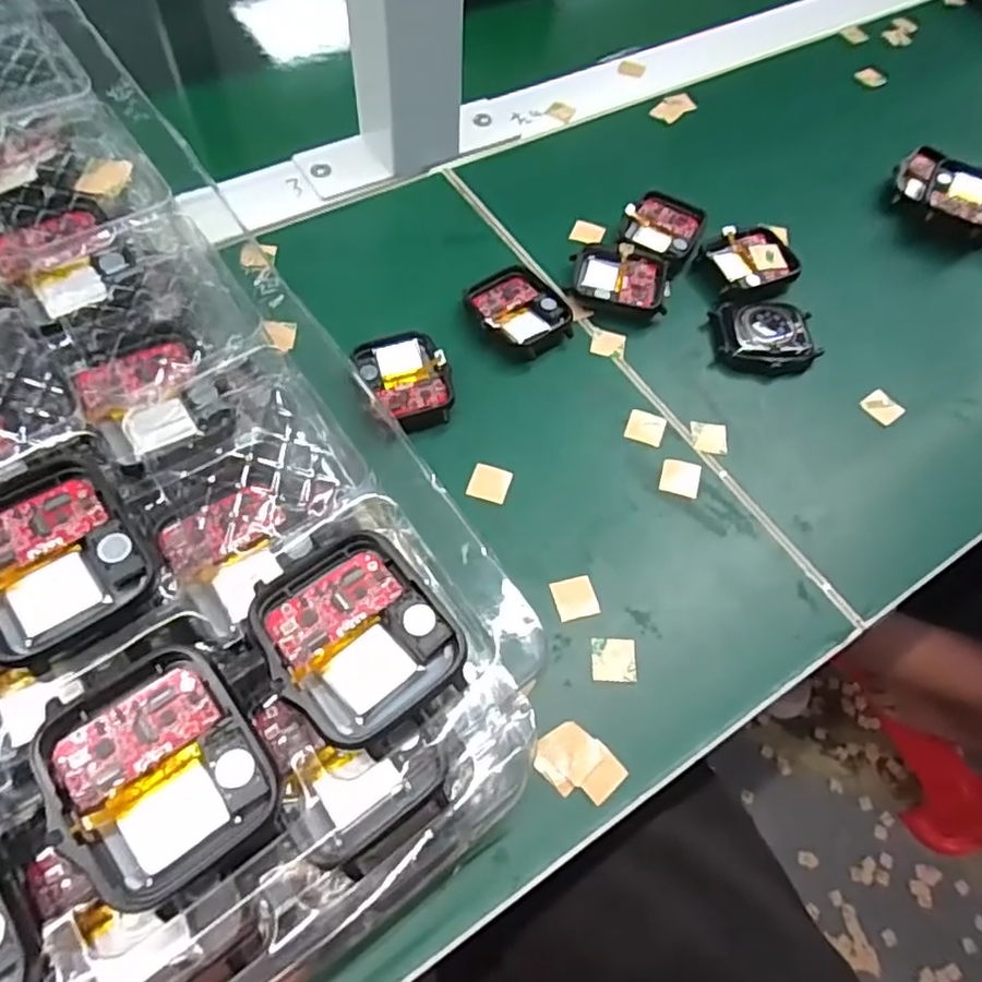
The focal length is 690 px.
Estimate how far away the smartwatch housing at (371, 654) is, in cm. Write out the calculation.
Endpoints: (304, 557), (416, 712)
True span ≈ 4.4 cm
Span in pixels = √((416 − 304)² + (712 − 557)²) = 191 px
Depth = focal length × true span / span in pixels = 690 × 4.4 / 191 = 15.9 cm
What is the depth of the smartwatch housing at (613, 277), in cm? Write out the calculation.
Endpoints: (572, 281), (668, 281)
True span ≈ 4.6 cm
Span in pixels = 668 − 572 = 96 px
Depth = focal length × true span / span in pixels = 690 × 4.6 / 96 = 33.1 cm
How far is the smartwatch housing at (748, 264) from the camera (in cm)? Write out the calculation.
Endpoints: (695, 262), (800, 262)
True span ≈ 5.2 cm
Span in pixels = 800 − 695 = 105 px
Depth = focal length × true span / span in pixels = 690 × 5.2 / 105 = 34.2 cm
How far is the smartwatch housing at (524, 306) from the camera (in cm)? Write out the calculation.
Endpoints: (493, 274), (543, 353)
True span ≈ 4.2 cm
Span in pixels = √((543 − 493)² + (353 − 274)²) = 93 px
Depth = focal length × true span / span in pixels = 690 × 4.2 / 93 = 31.2 cm
